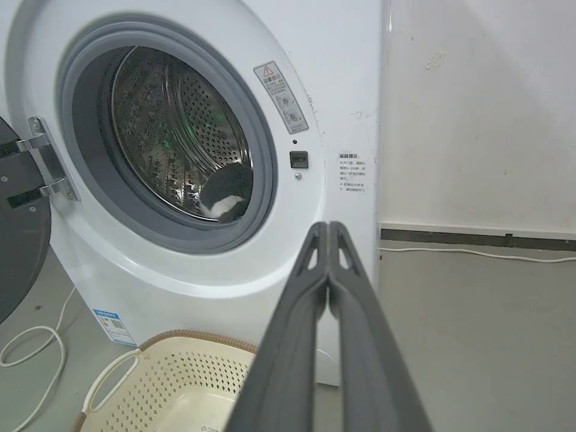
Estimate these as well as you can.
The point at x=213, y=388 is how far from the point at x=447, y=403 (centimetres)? Close to 45.8 centimetres.
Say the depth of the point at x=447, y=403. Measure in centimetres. Roughly 51.6 centimetres from the viewpoint.
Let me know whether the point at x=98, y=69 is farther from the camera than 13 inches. Yes
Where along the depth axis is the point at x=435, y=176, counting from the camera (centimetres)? Somewhere near 81.4 centimetres.
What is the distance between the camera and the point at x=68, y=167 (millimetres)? That's 503 millimetres.
